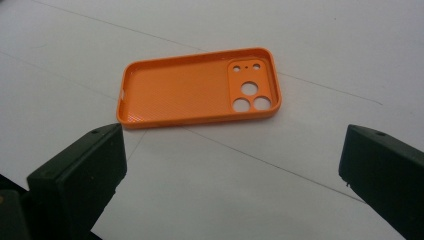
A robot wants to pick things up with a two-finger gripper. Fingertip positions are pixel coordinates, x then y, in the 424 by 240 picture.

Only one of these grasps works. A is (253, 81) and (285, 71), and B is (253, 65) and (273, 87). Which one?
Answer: A

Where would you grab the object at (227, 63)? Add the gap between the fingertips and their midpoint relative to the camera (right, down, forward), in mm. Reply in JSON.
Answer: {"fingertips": [[181, 110], [199, 136]], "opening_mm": 33, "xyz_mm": [-20, 3, 204]}

